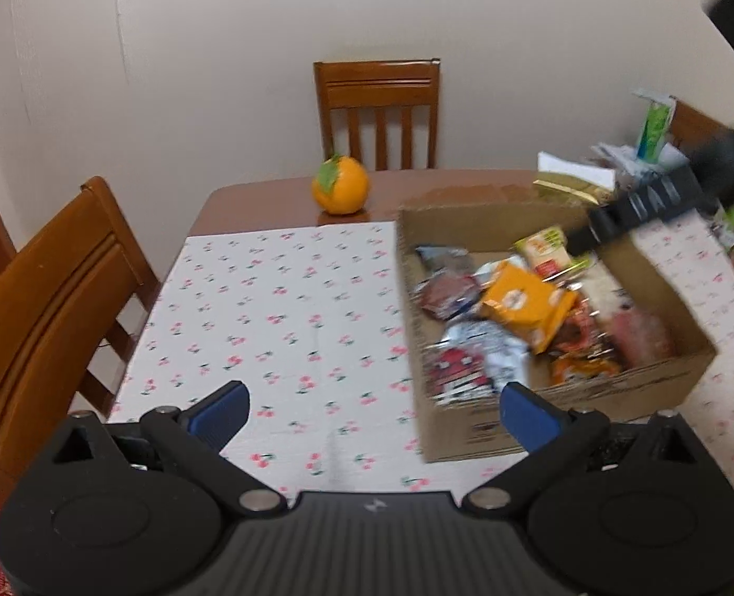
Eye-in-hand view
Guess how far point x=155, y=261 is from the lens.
1.472 m

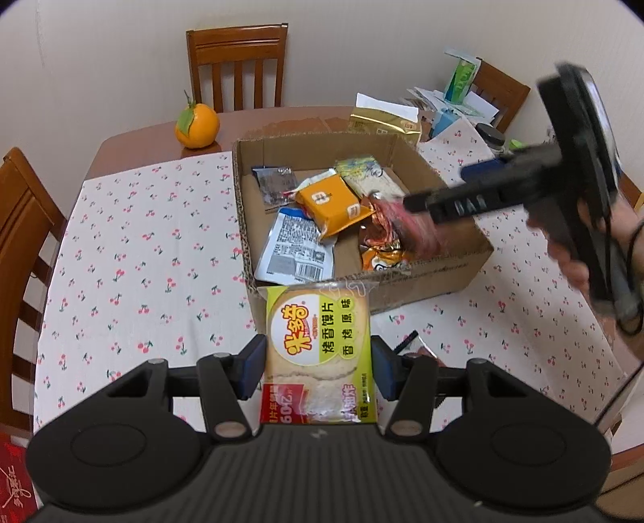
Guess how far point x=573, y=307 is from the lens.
0.343 m

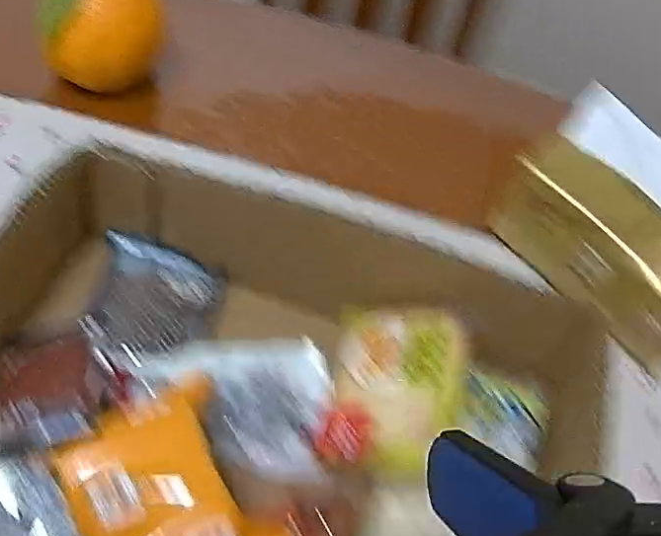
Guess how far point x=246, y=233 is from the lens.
0.329 m

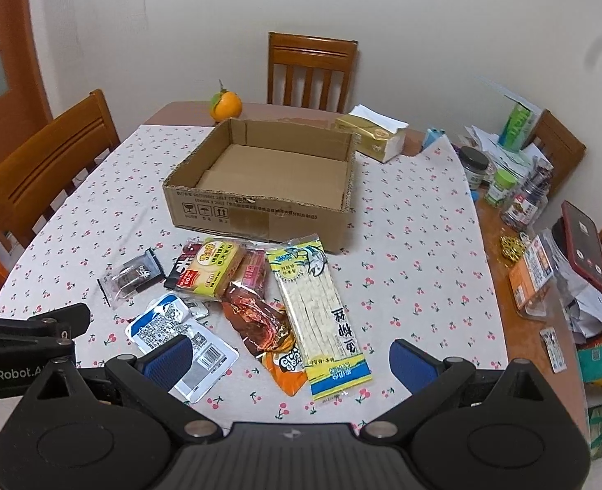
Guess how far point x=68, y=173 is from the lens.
0.535 m

